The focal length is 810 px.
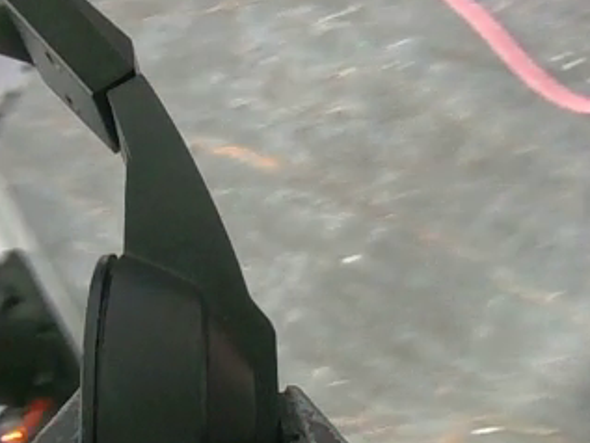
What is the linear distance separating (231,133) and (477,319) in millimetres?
200

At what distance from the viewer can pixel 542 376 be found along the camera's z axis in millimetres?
340

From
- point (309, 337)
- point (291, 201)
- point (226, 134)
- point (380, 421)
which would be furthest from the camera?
point (226, 134)

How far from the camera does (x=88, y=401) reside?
0.334ft

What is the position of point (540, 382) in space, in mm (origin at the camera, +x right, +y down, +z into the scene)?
(100, 67, 340)

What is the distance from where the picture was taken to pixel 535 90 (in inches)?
15.07

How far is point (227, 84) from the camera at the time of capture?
51.0cm

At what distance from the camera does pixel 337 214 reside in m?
0.428

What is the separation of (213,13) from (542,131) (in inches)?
9.82

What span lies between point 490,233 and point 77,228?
305 millimetres

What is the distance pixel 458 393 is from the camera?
358 millimetres

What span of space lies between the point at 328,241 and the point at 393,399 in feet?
0.304

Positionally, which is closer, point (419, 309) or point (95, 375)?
point (95, 375)

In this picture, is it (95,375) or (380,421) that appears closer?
(95,375)

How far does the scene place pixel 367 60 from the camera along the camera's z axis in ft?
1.465

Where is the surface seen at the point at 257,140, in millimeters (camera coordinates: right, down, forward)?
(-23, -46, 479)

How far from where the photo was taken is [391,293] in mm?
394

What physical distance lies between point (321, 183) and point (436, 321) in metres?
0.106

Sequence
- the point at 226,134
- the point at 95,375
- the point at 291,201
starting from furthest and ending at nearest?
the point at 226,134 > the point at 291,201 > the point at 95,375

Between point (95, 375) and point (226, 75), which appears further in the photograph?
point (226, 75)

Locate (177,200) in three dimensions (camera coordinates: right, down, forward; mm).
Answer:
(-20, -3, 137)

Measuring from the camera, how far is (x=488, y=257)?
37.1 cm

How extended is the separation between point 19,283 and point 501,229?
0.357m
